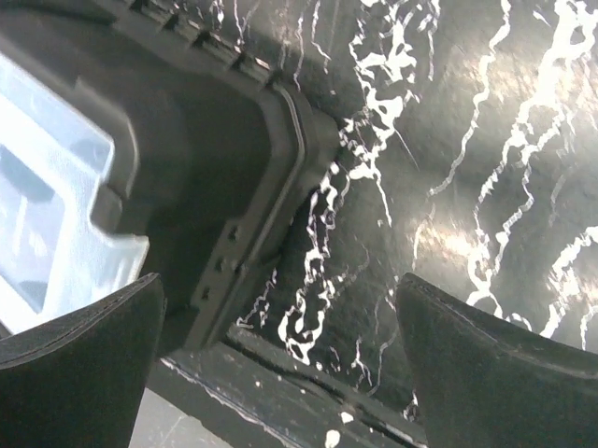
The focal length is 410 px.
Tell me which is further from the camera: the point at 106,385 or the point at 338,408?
the point at 338,408

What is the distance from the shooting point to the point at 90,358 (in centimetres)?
9.0

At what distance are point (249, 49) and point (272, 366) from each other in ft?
0.992

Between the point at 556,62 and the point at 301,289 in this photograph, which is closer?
the point at 556,62

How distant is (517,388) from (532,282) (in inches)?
9.75

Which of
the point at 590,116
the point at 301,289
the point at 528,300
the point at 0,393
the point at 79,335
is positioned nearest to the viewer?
the point at 0,393

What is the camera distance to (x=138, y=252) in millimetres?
175

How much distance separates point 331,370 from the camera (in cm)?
37.5

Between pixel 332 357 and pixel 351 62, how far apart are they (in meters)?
0.255

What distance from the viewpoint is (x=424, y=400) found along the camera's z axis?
0.393 feet

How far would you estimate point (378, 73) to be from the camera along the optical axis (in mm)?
306

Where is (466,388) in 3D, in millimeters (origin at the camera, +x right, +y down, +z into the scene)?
(38, 38, 93)

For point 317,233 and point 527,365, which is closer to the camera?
point 527,365

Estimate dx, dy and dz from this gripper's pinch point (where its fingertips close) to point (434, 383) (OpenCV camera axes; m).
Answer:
(0.045, 0.023, -0.037)

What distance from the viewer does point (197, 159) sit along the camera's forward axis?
172 millimetres

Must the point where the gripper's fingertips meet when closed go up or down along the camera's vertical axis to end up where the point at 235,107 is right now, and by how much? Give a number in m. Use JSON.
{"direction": "up", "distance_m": 0.078}

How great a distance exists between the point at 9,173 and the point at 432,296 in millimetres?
195

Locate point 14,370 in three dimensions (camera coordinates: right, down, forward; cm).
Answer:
(-4.7, 2.4, 6.4)

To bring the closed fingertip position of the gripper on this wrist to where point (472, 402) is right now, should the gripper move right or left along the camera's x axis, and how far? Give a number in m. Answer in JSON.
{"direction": "right", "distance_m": 0.046}

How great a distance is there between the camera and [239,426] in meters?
0.440

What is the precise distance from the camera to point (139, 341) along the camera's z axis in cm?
12.0

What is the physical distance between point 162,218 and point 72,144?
0.047m

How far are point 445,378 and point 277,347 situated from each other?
0.313 m

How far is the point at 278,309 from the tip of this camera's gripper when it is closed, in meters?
0.248

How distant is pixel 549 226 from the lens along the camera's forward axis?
27.6 centimetres

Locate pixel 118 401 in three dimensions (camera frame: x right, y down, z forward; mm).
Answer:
(-48, 47, 105)

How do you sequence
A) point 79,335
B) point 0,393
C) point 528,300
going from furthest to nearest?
1. point 528,300
2. point 79,335
3. point 0,393
